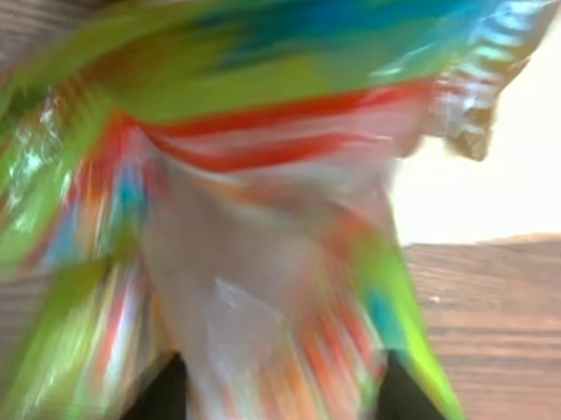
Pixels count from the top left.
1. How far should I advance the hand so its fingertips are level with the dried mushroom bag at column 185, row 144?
88 millimeters from the fingertips.
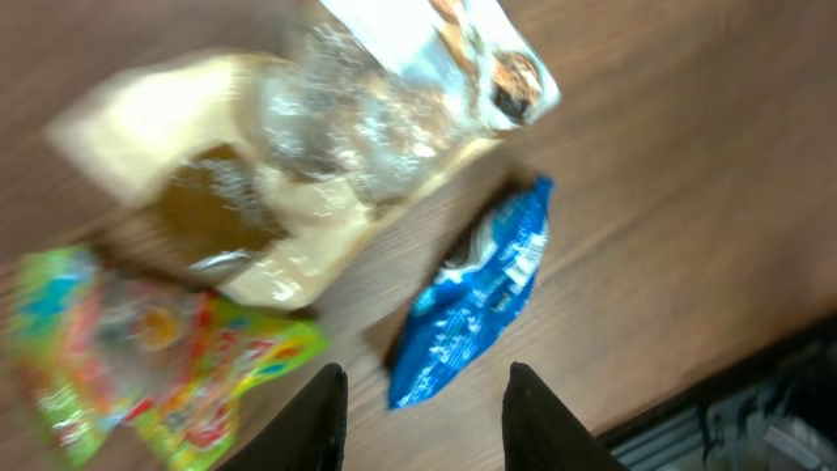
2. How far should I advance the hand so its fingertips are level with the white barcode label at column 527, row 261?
160 millimeters from the fingertips.
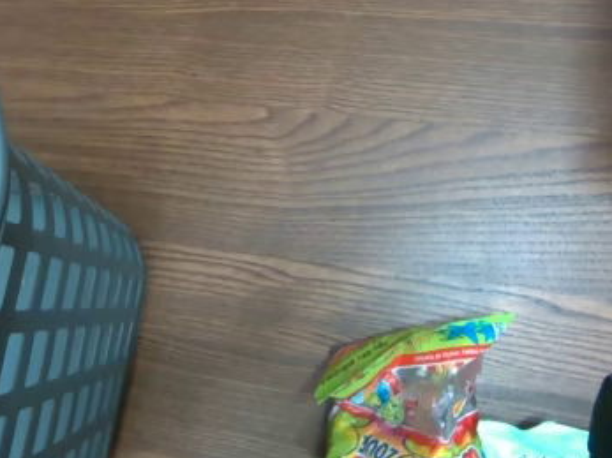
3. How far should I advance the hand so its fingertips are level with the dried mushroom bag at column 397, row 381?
222 millimeters from the fingertips.
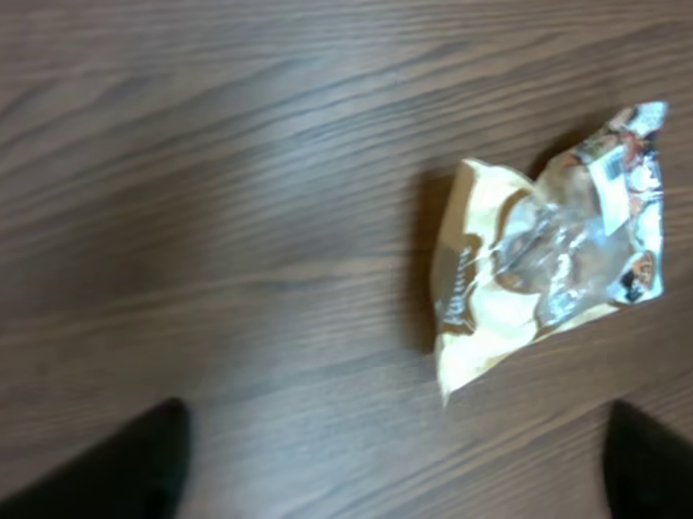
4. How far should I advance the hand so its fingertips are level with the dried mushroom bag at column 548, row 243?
206 millimeters from the fingertips.
